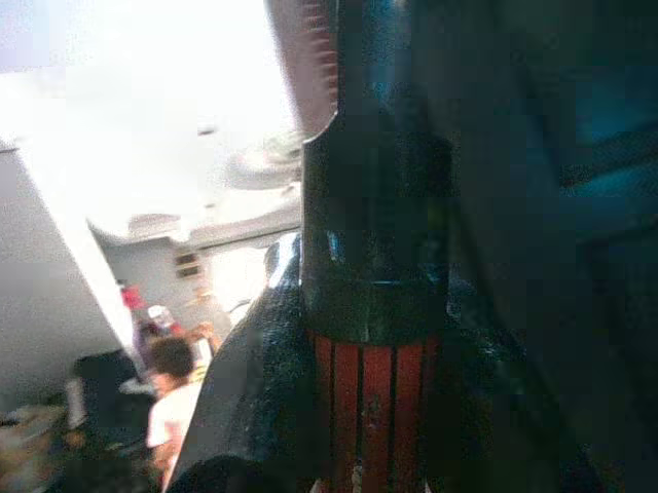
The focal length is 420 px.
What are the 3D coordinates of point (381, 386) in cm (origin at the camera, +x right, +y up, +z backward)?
(0.7, -2.1, -6.3)

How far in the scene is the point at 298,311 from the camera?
2.60 inches

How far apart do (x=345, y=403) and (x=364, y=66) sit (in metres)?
0.050

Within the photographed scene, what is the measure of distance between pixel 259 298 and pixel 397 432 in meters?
0.030

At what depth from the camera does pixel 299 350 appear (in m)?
0.062

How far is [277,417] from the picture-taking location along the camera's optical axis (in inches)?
2.18

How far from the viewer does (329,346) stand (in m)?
0.064

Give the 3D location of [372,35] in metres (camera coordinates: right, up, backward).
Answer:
(0.005, 0.029, -0.057)

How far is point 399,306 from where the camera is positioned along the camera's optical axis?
60 mm

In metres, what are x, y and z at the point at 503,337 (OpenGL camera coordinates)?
(0.026, -0.014, -0.063)

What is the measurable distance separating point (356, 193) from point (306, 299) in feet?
0.060

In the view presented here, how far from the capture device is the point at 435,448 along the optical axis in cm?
6.4

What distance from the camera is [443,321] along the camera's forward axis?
63 millimetres

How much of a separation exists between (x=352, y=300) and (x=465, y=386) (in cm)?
2.0

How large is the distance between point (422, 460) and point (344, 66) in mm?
61

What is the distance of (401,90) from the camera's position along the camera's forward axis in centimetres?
5.8

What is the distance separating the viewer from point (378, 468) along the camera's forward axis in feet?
0.215
